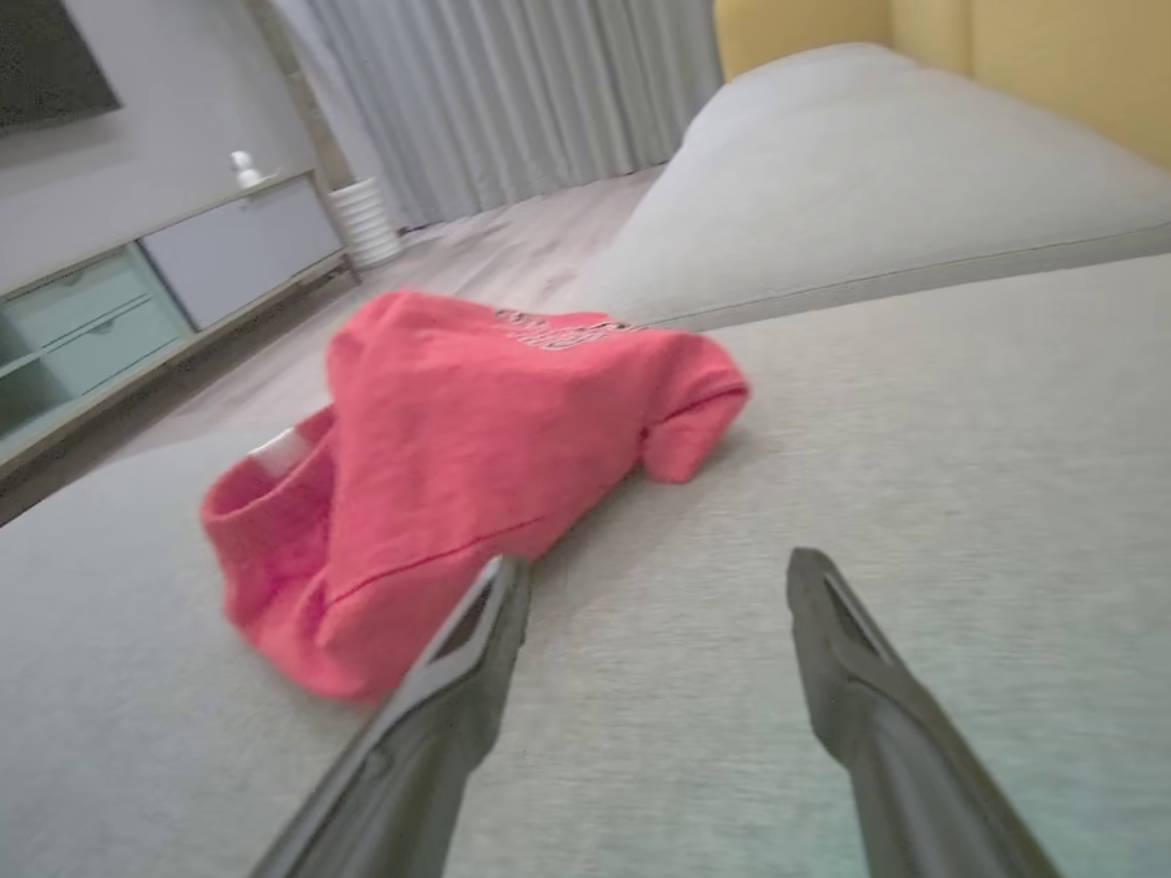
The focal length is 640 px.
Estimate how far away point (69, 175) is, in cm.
203.7
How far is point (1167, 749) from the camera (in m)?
0.129
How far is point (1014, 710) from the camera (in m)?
0.144
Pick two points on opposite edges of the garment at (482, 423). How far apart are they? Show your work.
True size: about 17.2 cm
Opposite edges: (224, 604), (624, 324)
Apparent size = sqrt((624 - 224)^2 + (604 - 324)^2) = 488 px
